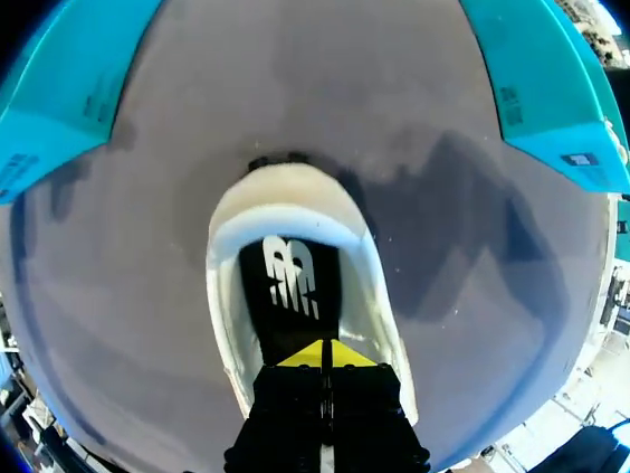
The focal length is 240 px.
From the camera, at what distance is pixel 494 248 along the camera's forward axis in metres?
0.20

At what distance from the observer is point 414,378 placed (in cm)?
20.8

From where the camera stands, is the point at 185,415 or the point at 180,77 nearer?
the point at 180,77

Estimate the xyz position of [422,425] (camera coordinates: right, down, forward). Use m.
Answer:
(0.147, 0.260, 0.222)

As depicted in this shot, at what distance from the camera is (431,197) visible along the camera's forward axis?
18.7 centimetres

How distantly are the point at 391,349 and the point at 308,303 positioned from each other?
0.06 meters

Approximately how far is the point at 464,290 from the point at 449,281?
0.083 ft

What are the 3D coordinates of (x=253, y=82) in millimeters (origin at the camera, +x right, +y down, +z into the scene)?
(-53, -130, 162)

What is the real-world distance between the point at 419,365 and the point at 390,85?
11.02 inches

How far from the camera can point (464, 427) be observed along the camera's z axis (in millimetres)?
239

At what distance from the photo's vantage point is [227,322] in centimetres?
10.3

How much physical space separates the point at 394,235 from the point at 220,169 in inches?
5.89

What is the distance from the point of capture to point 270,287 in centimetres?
14.1

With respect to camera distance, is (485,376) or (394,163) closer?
(394,163)

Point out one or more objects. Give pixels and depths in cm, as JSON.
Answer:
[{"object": "black insole", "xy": [289, 289], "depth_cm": 14.2}]

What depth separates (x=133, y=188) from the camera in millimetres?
159

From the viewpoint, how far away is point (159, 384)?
0.18 meters
